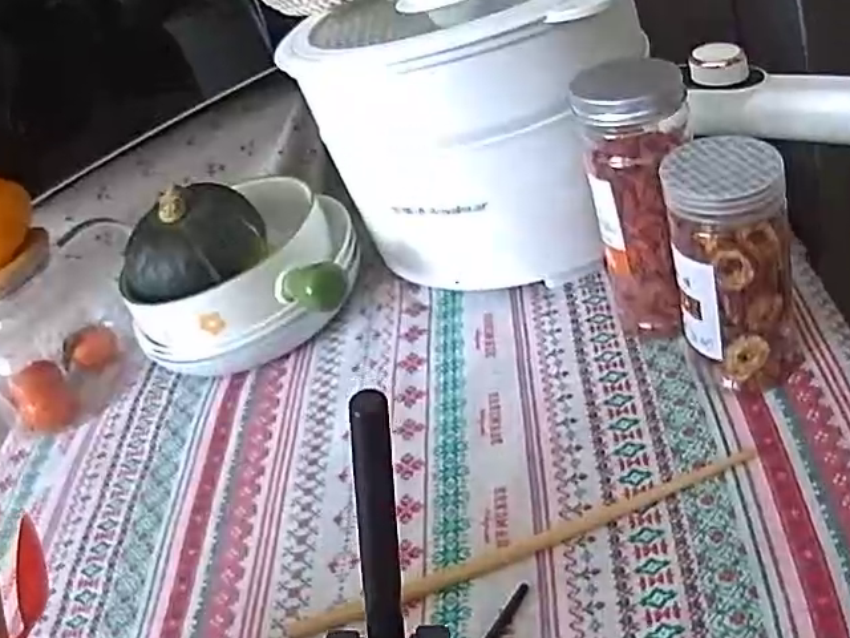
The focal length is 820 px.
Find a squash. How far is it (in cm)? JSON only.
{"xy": [205, 230], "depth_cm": 51.6}
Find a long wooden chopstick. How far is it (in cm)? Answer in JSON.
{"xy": [522, 549], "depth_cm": 37.4}
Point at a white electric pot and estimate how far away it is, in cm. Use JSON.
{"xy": [434, 87], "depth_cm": 40.7}
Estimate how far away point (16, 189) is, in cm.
52.5
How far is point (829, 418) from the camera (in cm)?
36.3
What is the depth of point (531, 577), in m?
0.365
